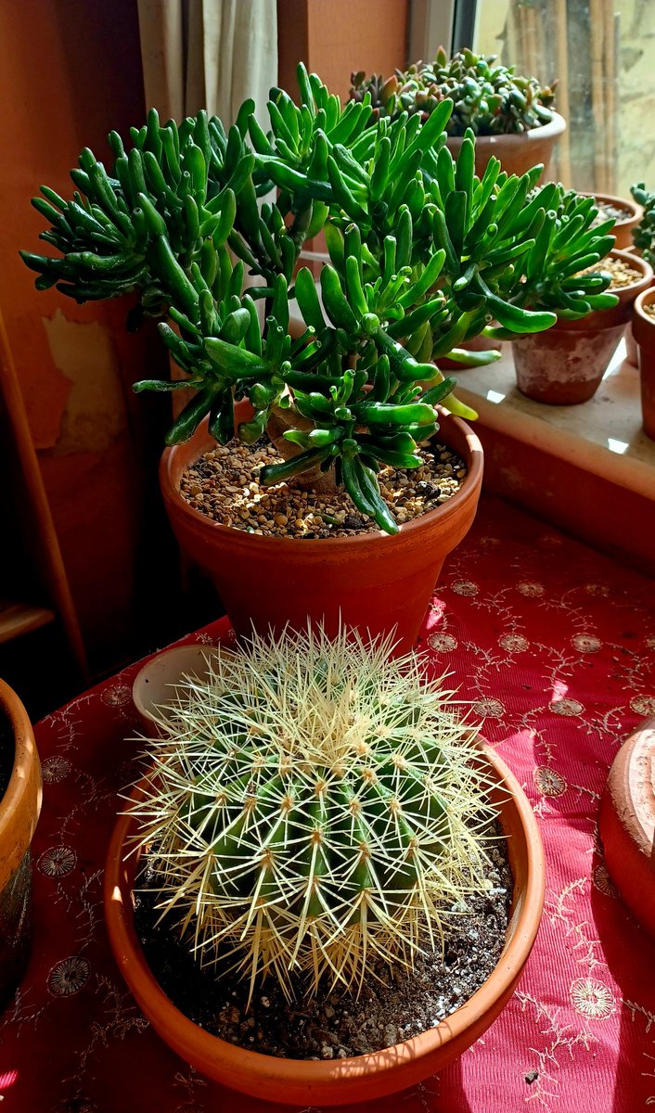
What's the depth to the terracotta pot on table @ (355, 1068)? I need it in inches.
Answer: I'd say 27.0 inches.
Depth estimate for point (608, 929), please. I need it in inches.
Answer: I'd estimate 34.1 inches.
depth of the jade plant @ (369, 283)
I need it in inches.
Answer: Roughly 34.6 inches.
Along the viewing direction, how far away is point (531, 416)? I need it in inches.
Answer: It's about 48.7 inches away.
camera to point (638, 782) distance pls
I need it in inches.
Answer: Around 34.9 inches.
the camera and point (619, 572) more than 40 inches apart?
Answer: Yep.
